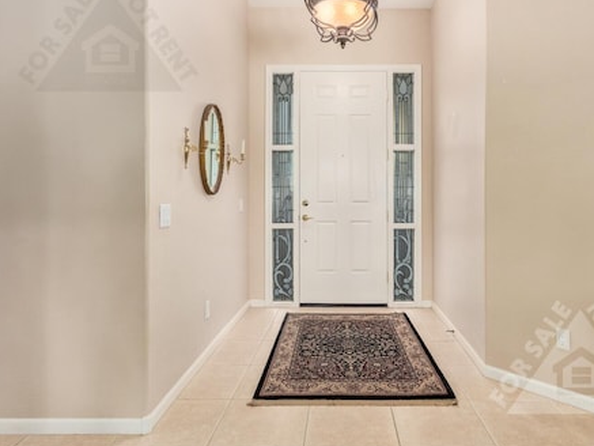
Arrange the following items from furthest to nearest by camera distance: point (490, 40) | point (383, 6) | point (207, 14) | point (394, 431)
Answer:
1. point (383, 6)
2. point (207, 14)
3. point (490, 40)
4. point (394, 431)

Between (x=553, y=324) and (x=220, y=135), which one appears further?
(x=220, y=135)

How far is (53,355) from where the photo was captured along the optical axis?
239cm

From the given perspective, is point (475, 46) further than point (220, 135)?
No

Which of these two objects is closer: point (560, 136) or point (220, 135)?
point (560, 136)

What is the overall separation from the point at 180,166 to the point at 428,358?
202 cm

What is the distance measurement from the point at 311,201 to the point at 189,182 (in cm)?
195

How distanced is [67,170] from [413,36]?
349 cm

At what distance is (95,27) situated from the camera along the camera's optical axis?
7.49ft

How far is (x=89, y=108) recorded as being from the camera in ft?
7.53

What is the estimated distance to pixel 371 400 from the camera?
8.48 feet

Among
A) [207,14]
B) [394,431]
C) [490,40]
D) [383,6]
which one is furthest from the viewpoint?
[383,6]

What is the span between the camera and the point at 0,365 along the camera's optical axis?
2411 millimetres

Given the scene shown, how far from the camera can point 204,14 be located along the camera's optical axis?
3158mm

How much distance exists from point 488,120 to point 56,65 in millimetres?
2309

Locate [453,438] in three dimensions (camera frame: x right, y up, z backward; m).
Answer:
(0.74, -1.01, -2.20)

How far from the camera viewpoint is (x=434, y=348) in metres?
3.38

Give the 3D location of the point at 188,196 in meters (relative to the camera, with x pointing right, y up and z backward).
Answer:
(-0.63, 0.16, -2.85)

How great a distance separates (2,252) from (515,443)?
2.56 metres

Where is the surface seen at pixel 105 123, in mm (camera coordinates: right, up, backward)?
(-891, 473, -2294)

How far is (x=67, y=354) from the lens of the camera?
2378mm

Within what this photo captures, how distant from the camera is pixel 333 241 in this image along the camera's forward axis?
468cm

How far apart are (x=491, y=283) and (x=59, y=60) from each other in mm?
2575
